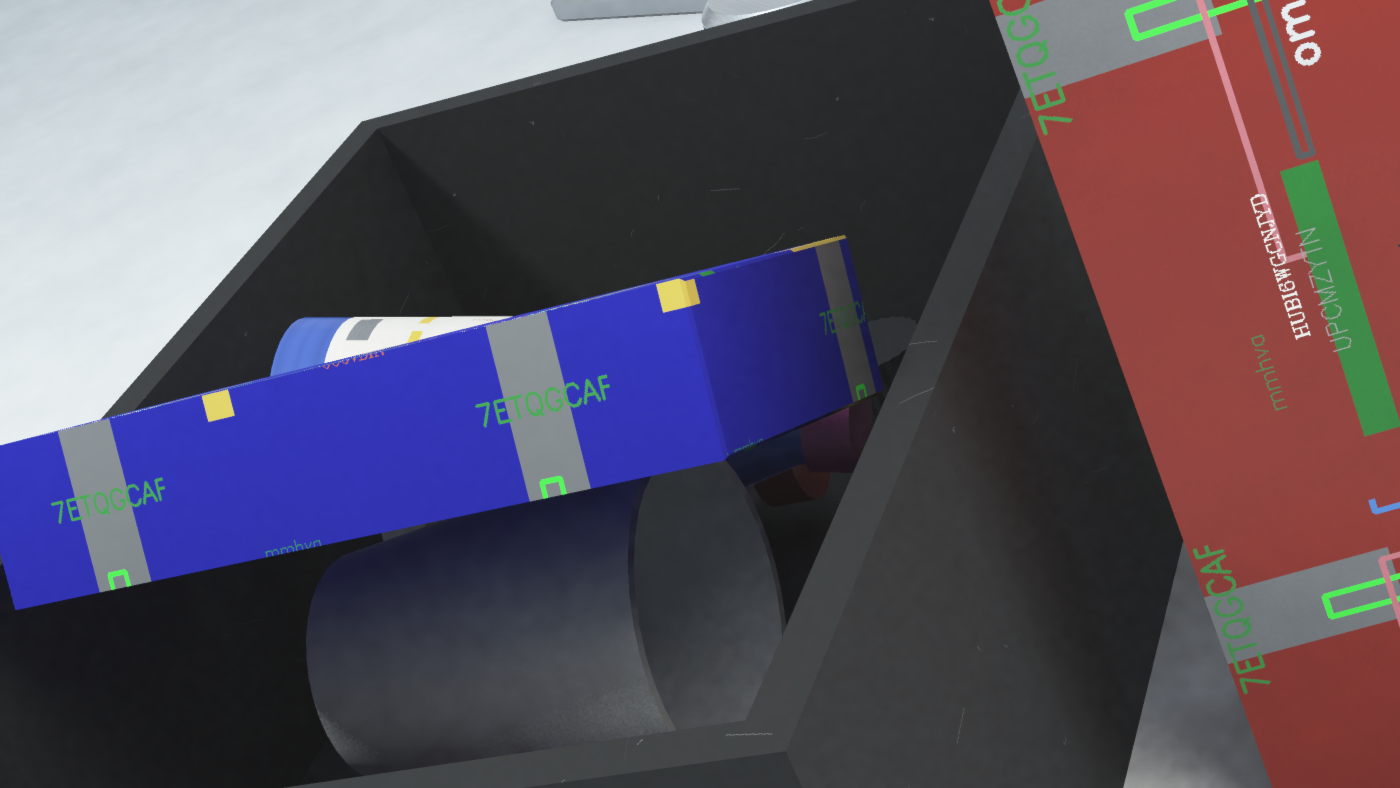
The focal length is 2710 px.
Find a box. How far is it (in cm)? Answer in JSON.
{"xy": [441, 426], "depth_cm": 58.5}
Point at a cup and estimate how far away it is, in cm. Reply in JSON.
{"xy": [548, 624], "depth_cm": 64.2}
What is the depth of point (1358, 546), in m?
0.553
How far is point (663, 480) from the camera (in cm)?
69.2
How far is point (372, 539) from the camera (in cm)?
81.8
